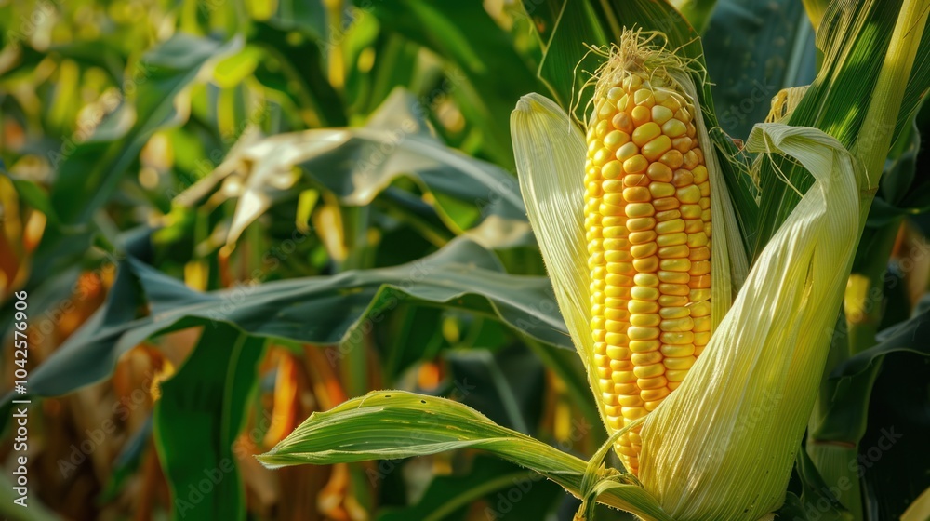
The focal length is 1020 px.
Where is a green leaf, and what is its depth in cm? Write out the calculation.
Position in the image: (374, 173)
Opposite edges: (226, 159), (516, 187)
Apparent size = √((516 − 226)² + (187 − 159)²) = 291 px
Physical size ≈ 20.8 cm
Depth = focal length × physical size ÷ apparent size = 1020 × 20.8 ÷ 291 = 72.9 cm
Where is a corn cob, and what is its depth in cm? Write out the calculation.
Position in the image: (644, 239)
Opposite edges: (633, 42), (637, 470)
Apparent size = √((637 − 633)² + (470 − 42)²) = 428 px
Physical size ≈ 17.7 cm
Depth = focal length × physical size ÷ apparent size = 1020 × 17.7 ÷ 428 = 42.2 cm
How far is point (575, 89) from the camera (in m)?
0.51
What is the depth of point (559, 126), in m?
0.47
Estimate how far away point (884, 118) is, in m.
0.41
